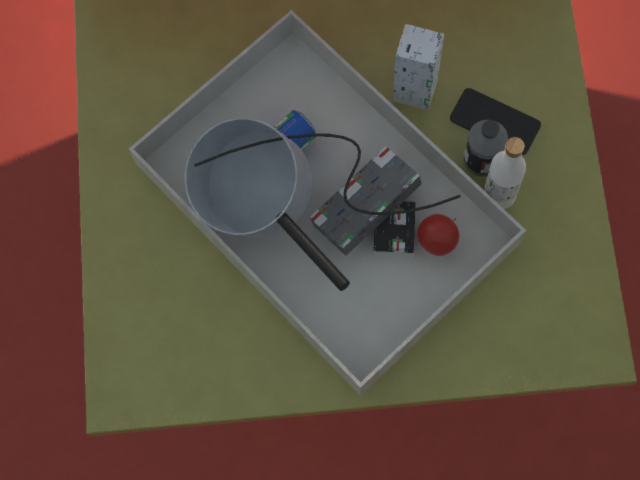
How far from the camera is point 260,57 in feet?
7.457

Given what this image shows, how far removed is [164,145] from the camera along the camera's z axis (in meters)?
2.236

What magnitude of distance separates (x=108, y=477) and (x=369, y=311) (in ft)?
3.070

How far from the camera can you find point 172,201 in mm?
2201

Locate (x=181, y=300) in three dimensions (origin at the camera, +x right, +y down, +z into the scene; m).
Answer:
(-0.247, 0.108, 2.146)

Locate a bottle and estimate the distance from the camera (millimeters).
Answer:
[484, 146], 2094 millimeters

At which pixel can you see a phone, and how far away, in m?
(491, 108), 2.231 m

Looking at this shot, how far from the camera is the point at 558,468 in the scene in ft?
8.901

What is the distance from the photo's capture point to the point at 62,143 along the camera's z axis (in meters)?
2.998

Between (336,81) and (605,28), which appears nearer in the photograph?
(336,81)

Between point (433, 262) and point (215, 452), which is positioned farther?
point (215, 452)

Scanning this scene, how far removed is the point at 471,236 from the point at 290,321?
1.186 ft

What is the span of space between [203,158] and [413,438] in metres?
0.964

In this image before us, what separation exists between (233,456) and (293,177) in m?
0.878

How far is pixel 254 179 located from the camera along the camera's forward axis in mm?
2145

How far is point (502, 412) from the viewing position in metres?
2.756

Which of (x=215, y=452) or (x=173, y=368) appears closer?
(x=173, y=368)

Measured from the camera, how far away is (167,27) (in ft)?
7.593

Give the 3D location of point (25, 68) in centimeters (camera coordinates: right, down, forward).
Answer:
(-75.2, -43.8, 306.5)
